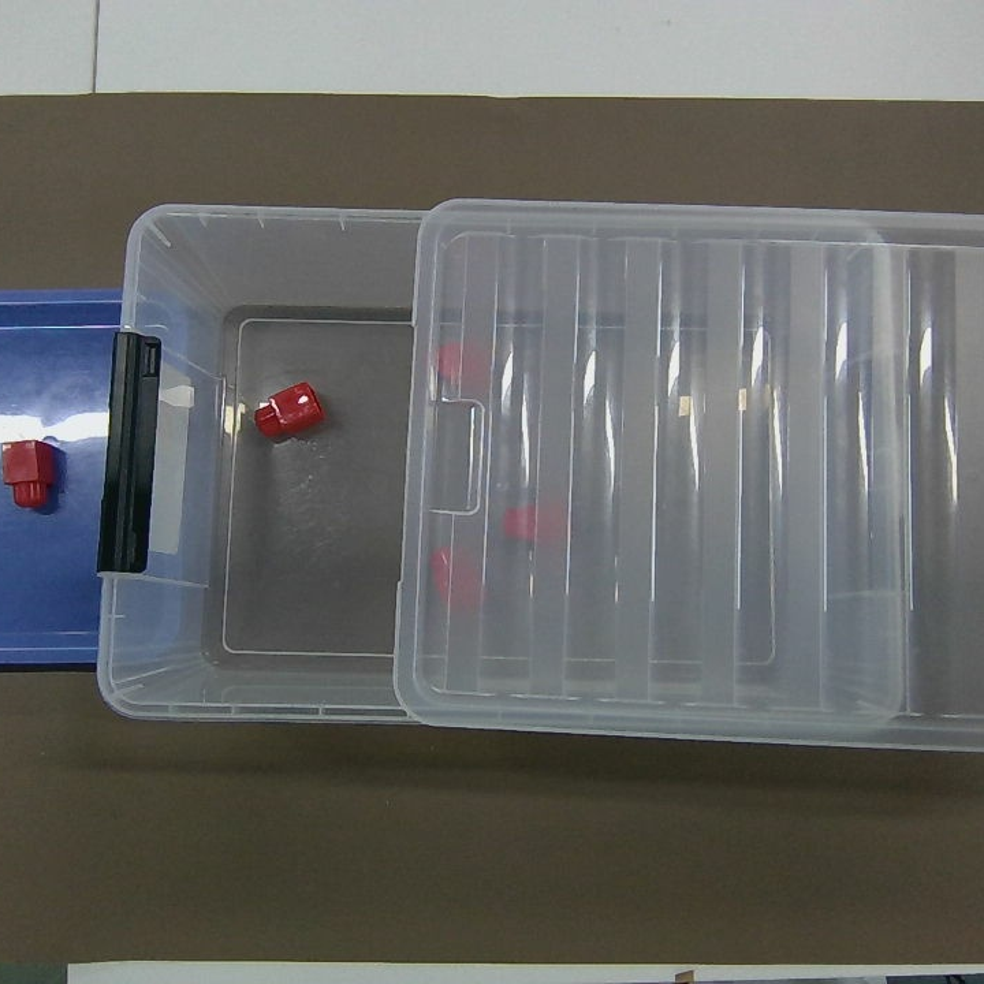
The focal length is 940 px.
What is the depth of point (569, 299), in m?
0.697
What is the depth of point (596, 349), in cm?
82.3
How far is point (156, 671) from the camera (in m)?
0.827
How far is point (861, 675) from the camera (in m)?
0.659
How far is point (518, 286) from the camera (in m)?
0.835
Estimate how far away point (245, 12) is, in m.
0.916
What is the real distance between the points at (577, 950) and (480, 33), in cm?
85.6
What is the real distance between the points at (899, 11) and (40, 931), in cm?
116.3
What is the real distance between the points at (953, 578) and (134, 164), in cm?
79.5
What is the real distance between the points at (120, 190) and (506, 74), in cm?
38.5
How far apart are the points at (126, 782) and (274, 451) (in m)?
0.319
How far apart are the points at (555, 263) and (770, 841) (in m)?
0.530
